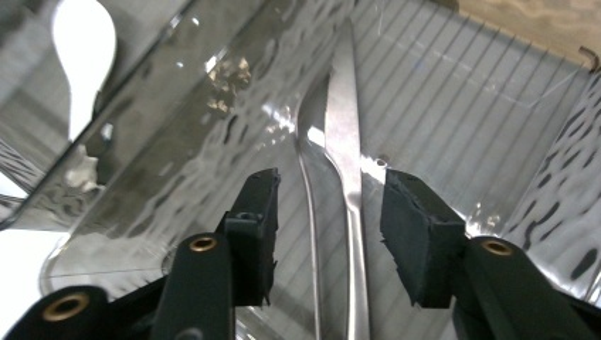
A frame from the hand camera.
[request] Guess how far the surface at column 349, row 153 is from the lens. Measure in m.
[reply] Maybe 0.18 m.
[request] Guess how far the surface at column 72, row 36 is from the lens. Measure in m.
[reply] Maybe 0.21 m.
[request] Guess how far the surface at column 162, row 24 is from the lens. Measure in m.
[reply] Maybe 0.23 m.
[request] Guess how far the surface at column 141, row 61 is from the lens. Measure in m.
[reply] Maybe 0.13 m.
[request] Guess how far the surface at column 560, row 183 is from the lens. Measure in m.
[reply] Maybe 0.14 m.
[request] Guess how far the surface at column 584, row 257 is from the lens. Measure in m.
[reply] Maybe 0.10 m.
